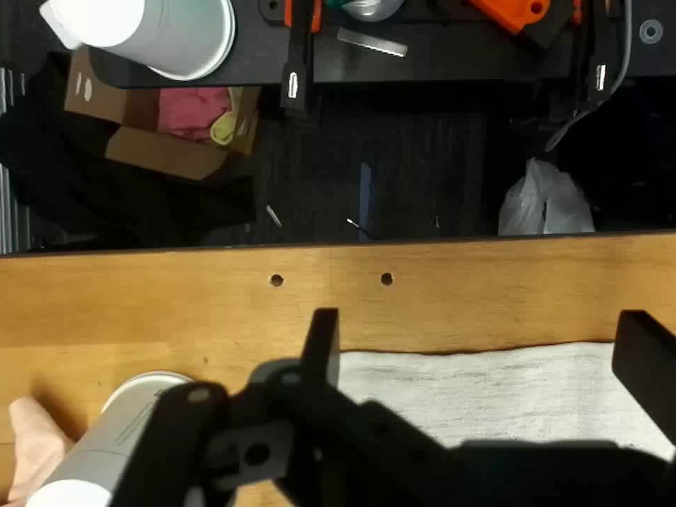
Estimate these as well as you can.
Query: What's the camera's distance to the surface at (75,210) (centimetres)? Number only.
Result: 120
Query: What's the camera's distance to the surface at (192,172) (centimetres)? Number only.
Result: 109
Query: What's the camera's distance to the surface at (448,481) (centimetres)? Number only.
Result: 7
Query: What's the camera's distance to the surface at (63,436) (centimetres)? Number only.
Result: 40
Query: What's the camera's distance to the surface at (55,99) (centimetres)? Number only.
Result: 117
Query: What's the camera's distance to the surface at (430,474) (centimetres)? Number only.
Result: 8
